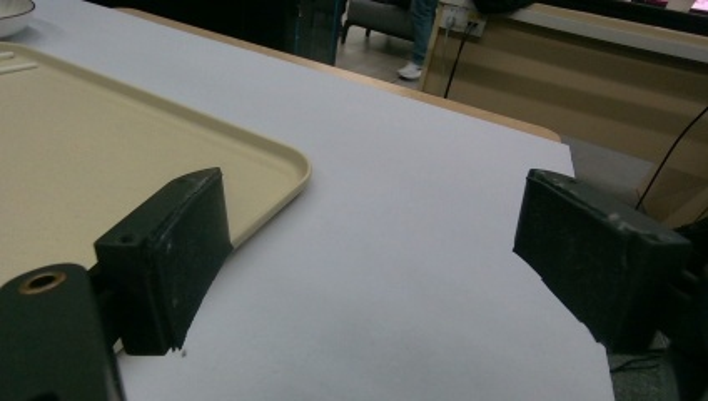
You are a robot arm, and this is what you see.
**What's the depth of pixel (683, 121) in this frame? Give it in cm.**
128.4

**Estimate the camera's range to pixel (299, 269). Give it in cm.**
20.1

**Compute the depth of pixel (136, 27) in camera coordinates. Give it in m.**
0.521

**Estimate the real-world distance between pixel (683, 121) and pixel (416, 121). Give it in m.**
1.435

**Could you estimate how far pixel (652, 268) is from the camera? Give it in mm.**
66

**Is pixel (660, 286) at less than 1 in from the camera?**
Nope

